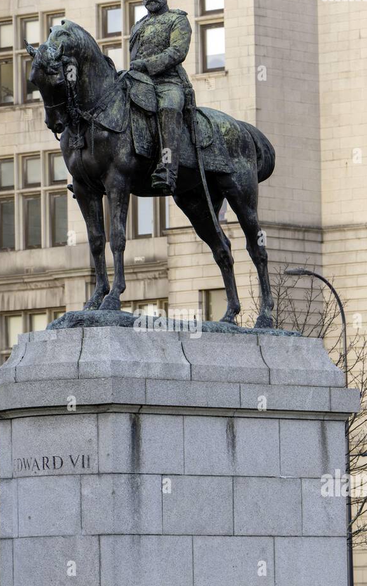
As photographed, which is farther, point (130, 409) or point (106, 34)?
point (106, 34)

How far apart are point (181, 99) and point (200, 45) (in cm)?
3972

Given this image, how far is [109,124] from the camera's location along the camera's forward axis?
89.7 feet

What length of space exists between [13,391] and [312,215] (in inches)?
1612

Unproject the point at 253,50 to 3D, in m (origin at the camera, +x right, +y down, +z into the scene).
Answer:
(2.02, -6.99, 65.84)

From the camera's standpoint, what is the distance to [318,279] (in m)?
65.7

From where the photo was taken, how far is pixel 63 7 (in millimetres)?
71978

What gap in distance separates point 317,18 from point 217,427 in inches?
1664

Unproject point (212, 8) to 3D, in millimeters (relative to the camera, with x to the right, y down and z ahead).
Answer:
(852, -8396, 67431)

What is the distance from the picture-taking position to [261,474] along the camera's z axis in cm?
2696

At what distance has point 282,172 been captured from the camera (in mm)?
65945

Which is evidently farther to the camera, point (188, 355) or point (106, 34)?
point (106, 34)

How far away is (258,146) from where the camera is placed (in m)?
29.7

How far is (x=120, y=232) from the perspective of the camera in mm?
27805

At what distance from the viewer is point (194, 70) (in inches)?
2645

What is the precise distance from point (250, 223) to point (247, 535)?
459 centimetres

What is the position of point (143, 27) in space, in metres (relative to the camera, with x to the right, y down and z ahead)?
(-0.50, -3.30, 28.42)

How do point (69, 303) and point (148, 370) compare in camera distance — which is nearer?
point (148, 370)

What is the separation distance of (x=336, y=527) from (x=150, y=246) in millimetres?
41673

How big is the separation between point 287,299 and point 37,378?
32931mm

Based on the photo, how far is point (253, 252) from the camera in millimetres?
29311
